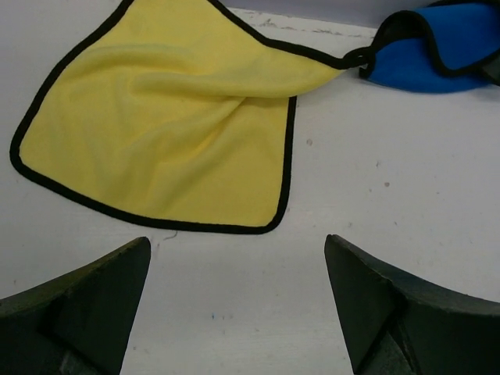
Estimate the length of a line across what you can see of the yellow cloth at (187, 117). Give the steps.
Actual size ≈ 25.7 cm
Edges: (59, 64), (289, 160)
Size in the image = √((289 - 59)² + (160 - 64)²) = 249 px
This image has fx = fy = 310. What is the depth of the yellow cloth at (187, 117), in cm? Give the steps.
Depth = focal length · actual size / size in the image = 310 · 25.7 / 249 = 32.0 cm
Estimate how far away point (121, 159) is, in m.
0.301
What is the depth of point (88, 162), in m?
0.297
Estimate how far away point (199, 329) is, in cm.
30.0
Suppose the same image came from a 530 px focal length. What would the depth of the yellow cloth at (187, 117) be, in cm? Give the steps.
Depth = focal length · actual size / size in the image = 530 · 25.7 / 249 = 54.7 cm
